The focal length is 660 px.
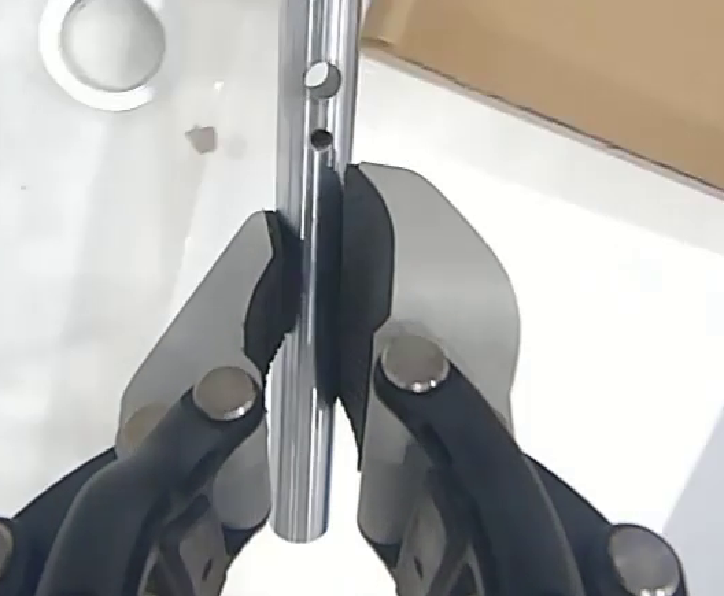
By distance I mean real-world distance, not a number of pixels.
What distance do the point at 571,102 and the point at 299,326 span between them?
237 mm

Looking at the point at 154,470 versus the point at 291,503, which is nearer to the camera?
the point at 154,470

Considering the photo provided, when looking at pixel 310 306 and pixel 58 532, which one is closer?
pixel 58 532

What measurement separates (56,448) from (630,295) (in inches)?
11.67

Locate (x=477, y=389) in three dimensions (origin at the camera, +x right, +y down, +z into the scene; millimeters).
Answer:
(14, 14, 90)

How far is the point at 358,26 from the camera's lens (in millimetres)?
109

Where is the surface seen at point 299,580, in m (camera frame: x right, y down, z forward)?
(-0.036, 0.151, 0.364)

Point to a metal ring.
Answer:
[100,39]

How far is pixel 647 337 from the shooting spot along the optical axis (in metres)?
0.39

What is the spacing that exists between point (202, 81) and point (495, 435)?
0.704ft

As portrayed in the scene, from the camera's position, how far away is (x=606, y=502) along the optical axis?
0.42 meters

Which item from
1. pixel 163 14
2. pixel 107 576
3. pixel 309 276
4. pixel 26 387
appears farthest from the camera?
pixel 26 387

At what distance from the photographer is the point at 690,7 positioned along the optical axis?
316 millimetres

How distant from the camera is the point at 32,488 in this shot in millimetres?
297

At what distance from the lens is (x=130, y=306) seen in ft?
0.92

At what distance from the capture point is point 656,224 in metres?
0.36

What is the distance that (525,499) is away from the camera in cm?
7.3

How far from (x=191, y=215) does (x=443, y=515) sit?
0.719 ft
